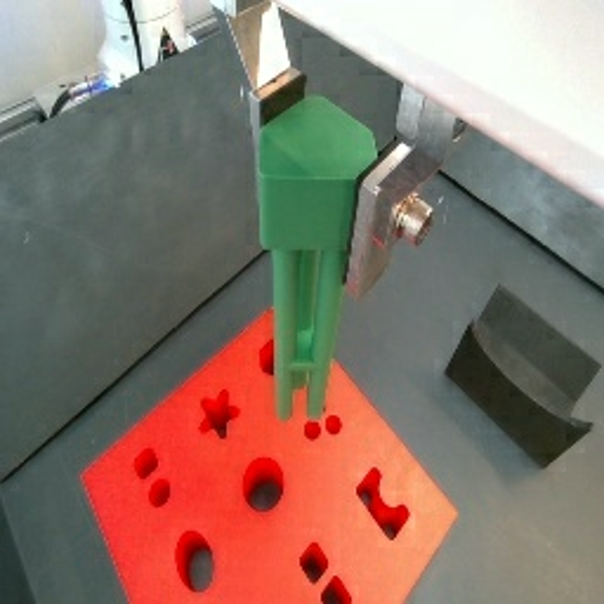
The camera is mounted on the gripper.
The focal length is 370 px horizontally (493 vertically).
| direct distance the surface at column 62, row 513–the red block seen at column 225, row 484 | 16.7 centimeters. |
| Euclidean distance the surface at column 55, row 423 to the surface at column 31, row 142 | 21.2 centimeters. |
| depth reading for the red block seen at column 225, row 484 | 31.2 centimeters. |
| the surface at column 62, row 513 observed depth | 34.5 centimeters. |
